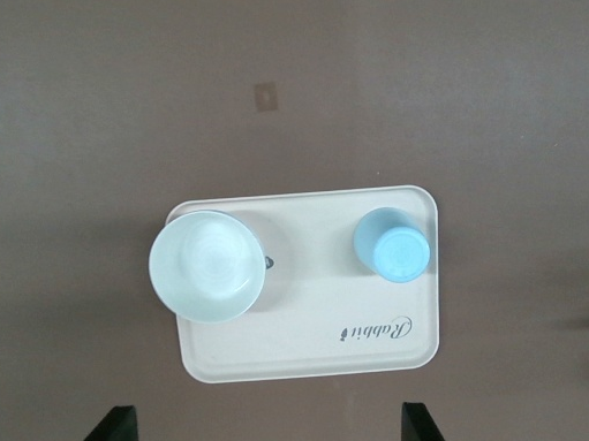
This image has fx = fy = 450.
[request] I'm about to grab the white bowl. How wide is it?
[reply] For the white bowl, the width is 11.9 centimetres.
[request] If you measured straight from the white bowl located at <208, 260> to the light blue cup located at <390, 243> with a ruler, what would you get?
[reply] The segment joining the white bowl located at <208, 260> and the light blue cup located at <390, 243> has a length of 20.4 centimetres.
